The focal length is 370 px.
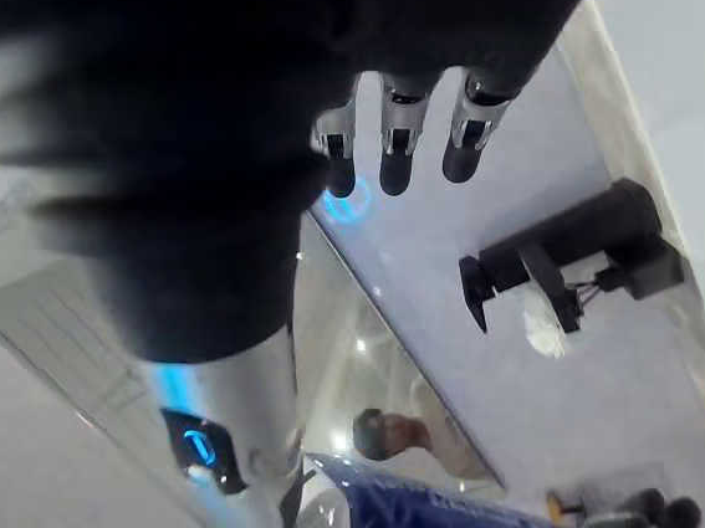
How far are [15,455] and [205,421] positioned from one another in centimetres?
124.0

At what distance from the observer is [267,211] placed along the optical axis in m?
0.054

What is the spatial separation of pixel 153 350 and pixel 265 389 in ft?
0.071

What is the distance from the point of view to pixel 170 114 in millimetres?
43

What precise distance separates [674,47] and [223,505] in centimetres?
35.9

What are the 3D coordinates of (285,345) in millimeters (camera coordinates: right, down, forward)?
(-13, 16, 72)

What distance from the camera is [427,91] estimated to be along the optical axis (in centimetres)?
12.8

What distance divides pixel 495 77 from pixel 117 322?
90 millimetres

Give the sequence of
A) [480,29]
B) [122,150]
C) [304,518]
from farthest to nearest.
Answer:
[304,518]
[480,29]
[122,150]

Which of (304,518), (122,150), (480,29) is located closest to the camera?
(122,150)

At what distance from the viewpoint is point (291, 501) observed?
9.1 centimetres

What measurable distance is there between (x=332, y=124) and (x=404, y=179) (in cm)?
6.5

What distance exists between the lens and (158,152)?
4.5cm

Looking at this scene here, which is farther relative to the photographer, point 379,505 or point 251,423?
point 379,505

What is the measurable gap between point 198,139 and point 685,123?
0.359 metres

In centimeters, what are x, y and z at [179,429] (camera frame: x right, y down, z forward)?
(-3.3, 3.1, 6.8)

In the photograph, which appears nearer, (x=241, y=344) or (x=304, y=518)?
(x=241, y=344)

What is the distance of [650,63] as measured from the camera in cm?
27.0

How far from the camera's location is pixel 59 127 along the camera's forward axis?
0.139 feet

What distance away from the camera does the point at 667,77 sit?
0.892 ft

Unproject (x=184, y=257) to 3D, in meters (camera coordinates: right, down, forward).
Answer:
(-0.023, -0.001, 0.051)

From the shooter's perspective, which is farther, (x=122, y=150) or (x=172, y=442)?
(x=172, y=442)

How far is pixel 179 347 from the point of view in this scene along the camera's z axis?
58 mm
